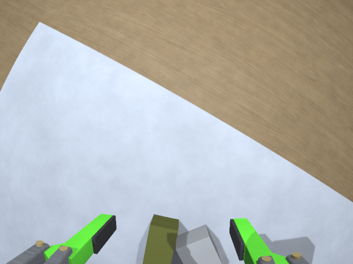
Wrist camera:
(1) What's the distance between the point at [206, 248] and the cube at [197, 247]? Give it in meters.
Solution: 0.01 meters or so.
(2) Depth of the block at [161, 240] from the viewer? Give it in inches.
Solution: Its depth is about 10 inches.
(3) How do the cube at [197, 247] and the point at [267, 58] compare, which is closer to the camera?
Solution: The cube at [197, 247] is the nearer one.
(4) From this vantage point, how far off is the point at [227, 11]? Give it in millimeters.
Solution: 1019 millimeters, roughly.
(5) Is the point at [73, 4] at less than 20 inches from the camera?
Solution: no
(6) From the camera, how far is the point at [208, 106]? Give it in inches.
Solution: Close to 40 inches.
